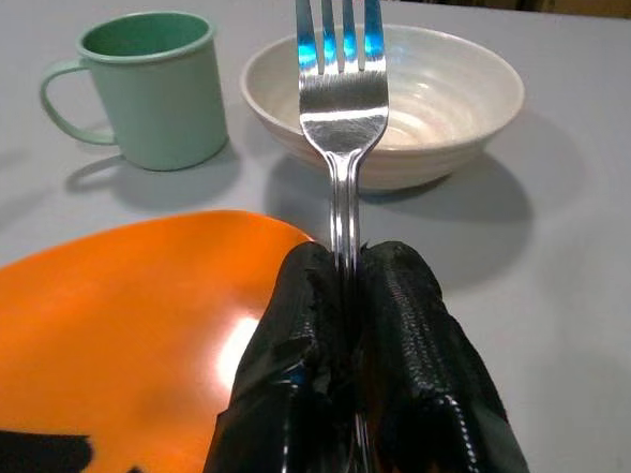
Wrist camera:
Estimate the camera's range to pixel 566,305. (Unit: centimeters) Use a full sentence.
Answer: Pixel 566,305 appears at a camera distance of 21.5 cm.
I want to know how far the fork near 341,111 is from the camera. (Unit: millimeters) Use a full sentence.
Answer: The camera is separated from the fork near 341,111 by 121 mm.
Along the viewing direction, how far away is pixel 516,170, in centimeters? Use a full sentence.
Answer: Relative to the camera, pixel 516,170 sits at a depth of 29.0 cm.
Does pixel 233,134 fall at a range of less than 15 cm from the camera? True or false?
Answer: false
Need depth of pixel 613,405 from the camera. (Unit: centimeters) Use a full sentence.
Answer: The estimated depth of pixel 613,405 from the camera is 18.0 cm.
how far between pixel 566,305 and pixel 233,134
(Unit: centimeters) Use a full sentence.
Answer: Measured in 3D, the distance from pixel 566,305 to pixel 233,134 is 24.2 cm.
